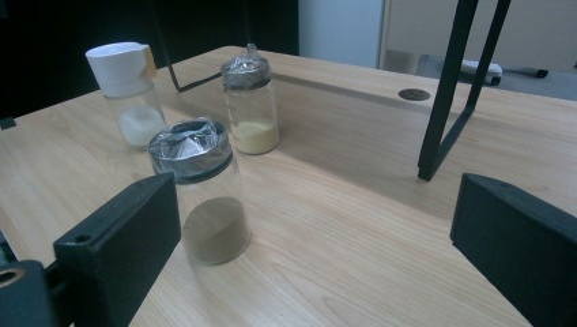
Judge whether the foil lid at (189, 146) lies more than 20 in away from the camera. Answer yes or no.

No.

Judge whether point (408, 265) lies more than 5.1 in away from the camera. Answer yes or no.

Yes.

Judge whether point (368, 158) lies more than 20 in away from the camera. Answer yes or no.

No.

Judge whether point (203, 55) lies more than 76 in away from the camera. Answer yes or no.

No.

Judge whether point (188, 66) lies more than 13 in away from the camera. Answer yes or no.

Yes.

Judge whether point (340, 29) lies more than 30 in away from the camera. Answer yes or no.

Yes.

